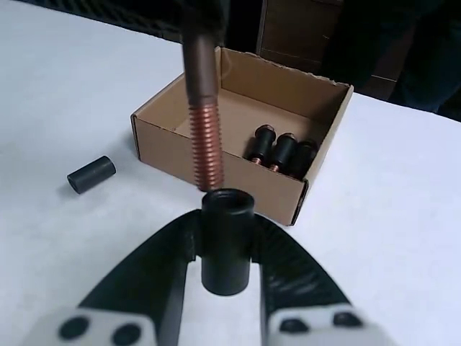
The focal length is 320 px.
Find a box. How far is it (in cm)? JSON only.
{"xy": [248, 183], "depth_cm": 25.5}
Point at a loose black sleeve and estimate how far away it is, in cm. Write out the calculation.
Location: (91, 174)
Edge pixels: (86, 164), (97, 184)
Apparent size = √((97 − 86)² + (184 − 164)²) = 23 px
True size ≈ 1.8 cm
Distance from the camera = focal length × true size / apparent size = 320 × 1.8 / 23 = 25.0 cm
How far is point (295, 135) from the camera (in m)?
0.342
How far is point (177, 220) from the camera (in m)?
0.126
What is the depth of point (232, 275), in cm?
12.9
